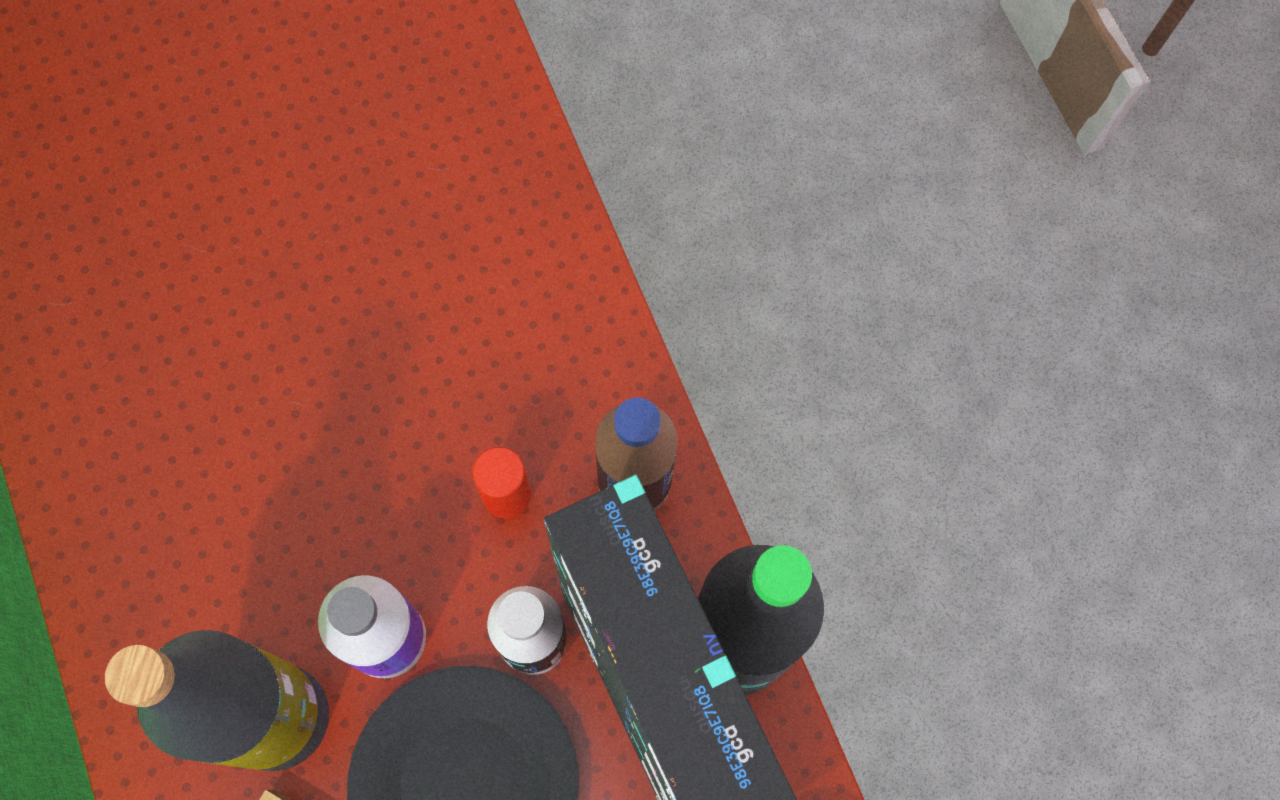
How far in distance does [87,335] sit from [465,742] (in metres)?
0.438

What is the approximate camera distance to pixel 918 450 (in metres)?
2.033

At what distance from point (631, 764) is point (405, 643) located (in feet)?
0.619

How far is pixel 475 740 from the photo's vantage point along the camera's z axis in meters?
0.975

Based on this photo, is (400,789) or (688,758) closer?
(688,758)

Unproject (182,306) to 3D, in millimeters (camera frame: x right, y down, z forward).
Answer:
(-363, -74, 1074)

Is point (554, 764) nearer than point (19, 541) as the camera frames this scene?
Yes

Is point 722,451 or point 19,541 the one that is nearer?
point 19,541

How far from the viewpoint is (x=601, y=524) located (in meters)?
0.740

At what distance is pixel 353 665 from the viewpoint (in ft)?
3.012

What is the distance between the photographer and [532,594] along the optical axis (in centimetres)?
90.4

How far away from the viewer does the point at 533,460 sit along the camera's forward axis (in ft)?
3.416

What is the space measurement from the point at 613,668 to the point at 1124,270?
5.361 ft

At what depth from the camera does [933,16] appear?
2.255 metres

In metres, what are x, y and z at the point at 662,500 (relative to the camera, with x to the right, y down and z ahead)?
(0.017, 0.075, 1.014)

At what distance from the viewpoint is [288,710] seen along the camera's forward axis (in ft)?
2.832

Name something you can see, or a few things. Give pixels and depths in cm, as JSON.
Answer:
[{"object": "bottle", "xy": [372, 627], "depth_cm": 88.2}]

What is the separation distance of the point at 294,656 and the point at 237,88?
476 mm
